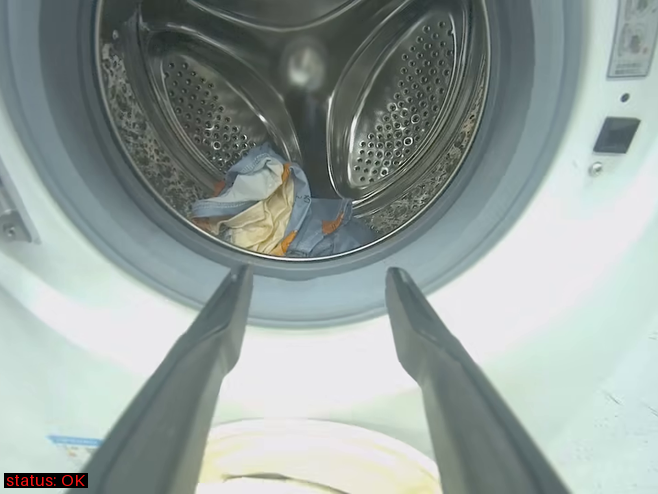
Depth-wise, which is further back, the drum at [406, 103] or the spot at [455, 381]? drum at [406, 103]
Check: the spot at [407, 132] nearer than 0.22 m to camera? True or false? false
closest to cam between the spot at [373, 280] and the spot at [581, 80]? spot at [581, 80]
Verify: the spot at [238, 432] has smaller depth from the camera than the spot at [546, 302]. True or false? false
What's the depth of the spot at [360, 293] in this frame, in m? 0.281
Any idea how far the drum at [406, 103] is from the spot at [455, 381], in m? 0.524
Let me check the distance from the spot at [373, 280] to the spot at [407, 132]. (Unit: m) 0.348
